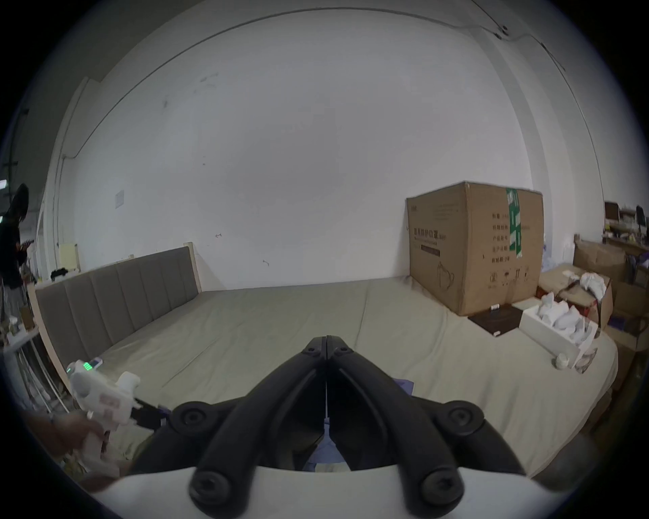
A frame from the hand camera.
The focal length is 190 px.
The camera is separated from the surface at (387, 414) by 4.7 cm.
